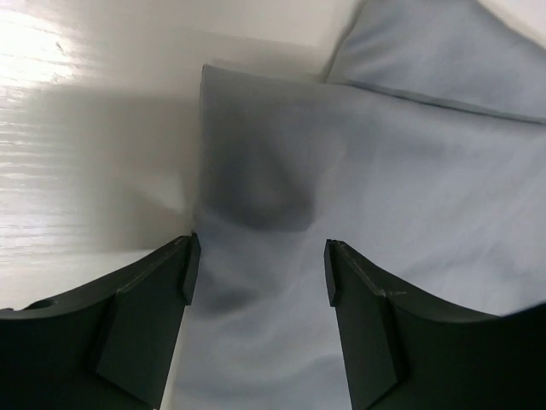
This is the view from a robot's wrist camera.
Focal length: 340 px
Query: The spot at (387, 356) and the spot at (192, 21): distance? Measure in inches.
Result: I'd say 4.5 inches.
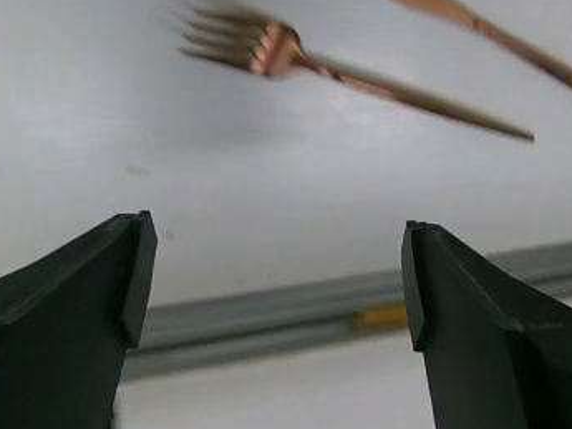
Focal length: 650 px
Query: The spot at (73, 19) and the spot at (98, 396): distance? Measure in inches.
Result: I'd say 7.1 inches.
